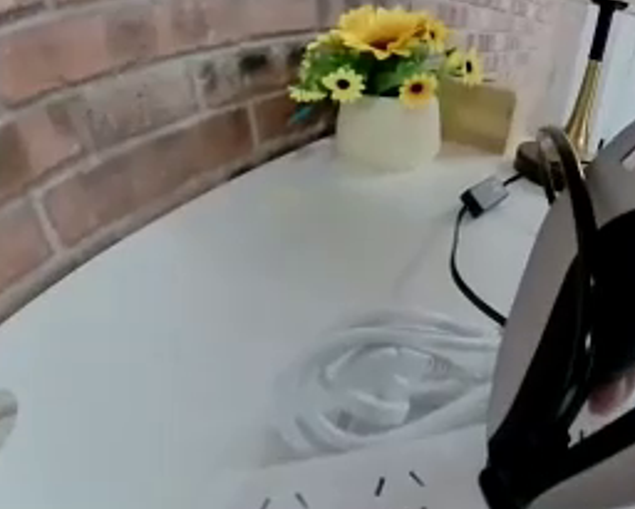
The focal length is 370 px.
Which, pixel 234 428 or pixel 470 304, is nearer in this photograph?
pixel 234 428

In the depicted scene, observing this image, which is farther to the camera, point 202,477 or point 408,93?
point 408,93

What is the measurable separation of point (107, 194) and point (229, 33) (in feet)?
0.651

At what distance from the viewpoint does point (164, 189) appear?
376 millimetres

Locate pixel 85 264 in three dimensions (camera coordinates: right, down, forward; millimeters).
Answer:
(-204, 2, 318)

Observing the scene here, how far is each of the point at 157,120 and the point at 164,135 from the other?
0.016 meters

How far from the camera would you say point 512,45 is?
1.161 metres

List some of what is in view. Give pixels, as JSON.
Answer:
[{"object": "power strip", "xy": [318, 507]}, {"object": "coiled white cable", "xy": [395, 378]}]

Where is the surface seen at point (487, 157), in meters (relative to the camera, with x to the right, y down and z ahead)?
(0.216, -0.135, 0.466)

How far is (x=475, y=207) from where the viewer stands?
1.066 feet

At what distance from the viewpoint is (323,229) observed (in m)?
0.326

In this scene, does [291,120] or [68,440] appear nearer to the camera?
[68,440]

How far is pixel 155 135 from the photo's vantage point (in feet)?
1.151

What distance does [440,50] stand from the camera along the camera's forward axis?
36.1cm

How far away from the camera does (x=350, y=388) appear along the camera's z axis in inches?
5.86

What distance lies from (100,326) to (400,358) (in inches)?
8.29

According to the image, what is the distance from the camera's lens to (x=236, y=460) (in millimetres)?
157

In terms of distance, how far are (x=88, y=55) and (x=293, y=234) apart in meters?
0.222
